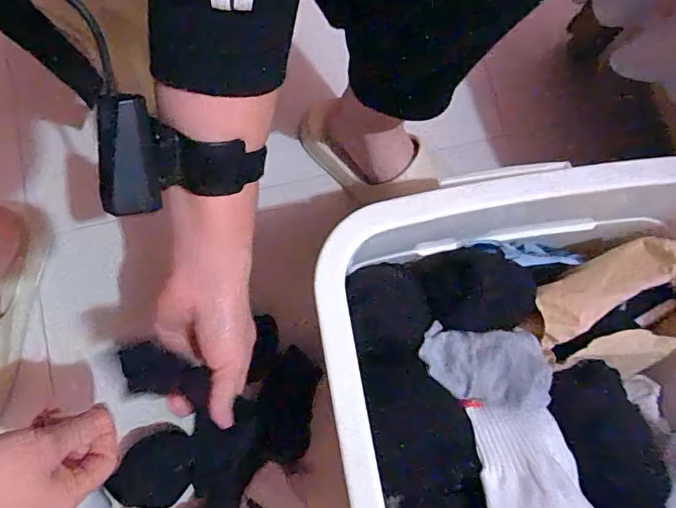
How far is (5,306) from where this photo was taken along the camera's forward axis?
1.642ft

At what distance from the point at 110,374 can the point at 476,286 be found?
15.50 inches

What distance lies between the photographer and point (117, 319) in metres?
0.549

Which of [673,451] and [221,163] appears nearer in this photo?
[221,163]

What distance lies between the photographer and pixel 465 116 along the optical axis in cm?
64.5

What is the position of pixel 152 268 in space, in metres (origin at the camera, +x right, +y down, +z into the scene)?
(-0.214, 0.016, 0.562)

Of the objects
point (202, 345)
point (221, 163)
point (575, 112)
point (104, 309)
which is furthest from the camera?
point (575, 112)

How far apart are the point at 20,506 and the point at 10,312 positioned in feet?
0.889

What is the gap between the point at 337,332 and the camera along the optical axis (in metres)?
0.308

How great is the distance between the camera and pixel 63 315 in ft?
1.784

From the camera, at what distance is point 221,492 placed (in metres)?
0.502

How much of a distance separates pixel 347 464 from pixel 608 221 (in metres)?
0.295

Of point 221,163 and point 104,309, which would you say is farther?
point 104,309

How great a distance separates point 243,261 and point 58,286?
1.076 feet

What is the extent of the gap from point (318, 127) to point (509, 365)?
355 millimetres

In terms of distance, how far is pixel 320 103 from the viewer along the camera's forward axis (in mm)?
585

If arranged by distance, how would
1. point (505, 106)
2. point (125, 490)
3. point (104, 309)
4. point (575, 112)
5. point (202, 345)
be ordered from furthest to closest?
1. point (505, 106)
2. point (575, 112)
3. point (104, 309)
4. point (125, 490)
5. point (202, 345)

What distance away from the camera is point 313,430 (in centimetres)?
52.6

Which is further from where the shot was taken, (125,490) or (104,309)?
(104,309)

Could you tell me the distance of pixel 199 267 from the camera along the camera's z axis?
0.334m

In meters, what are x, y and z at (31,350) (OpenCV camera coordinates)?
(-0.335, 0.105, 0.525)

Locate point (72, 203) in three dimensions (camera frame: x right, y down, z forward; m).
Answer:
(-0.316, -0.060, 0.574)

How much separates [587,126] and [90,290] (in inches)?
25.36
